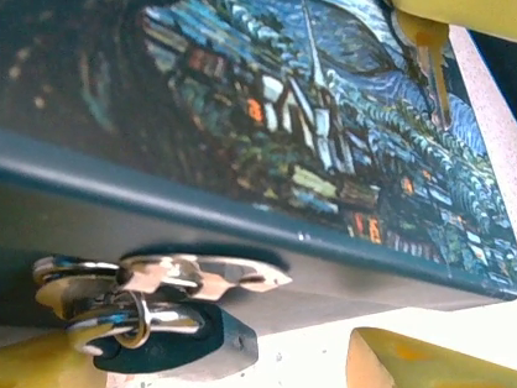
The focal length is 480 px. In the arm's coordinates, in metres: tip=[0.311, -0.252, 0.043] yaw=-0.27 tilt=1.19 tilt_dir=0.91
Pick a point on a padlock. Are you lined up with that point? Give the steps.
Padlock: at (212, 354)
Going straight down, the gripper lands at: (225, 351)
Offset right in the image ≈ -0.013 m
Offset up in the image ≈ -0.004 m
Image right, in the arm's axes = (cos(yaw), sin(yaw)) = (cos(-0.27), sin(-0.27)) = (0.964, -0.267)
Image up, in the arm's axes = (-sin(yaw), cos(yaw)) = (0.267, 0.964)
Move = offset right × image right + offset up × image up = -0.013 × (0.964, -0.267) + (-0.004) × (0.267, 0.964) = (-0.014, 0.000) m
Target = tip + move = (0.311, -0.252) + (-0.014, 0.000) = (0.297, -0.252) m
Length of the move = √((-0.014)² + 0.000²) = 0.014 m
Lined up (within 0.02 m)? 0.014 < 0.02, so yes
